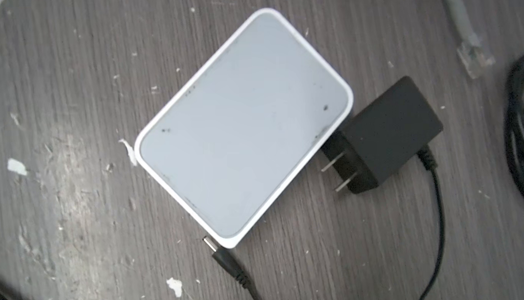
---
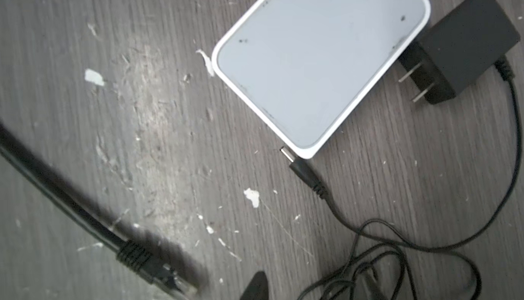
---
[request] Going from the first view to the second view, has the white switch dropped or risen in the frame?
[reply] risen
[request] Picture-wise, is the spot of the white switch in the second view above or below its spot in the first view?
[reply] above
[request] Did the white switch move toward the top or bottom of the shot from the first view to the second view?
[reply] top
